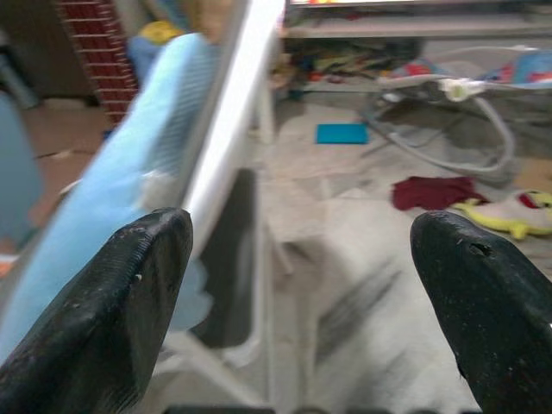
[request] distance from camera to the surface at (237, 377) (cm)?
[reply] 44.3 centimetres.
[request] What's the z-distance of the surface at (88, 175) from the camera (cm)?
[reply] 28.2 centimetres.
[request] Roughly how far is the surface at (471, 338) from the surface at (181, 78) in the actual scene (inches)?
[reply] 14.3 inches.
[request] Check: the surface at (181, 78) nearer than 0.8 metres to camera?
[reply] Yep.
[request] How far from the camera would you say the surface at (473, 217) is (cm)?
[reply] 102.3 centimetres.
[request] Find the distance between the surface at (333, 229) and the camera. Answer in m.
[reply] 1.061 metres.
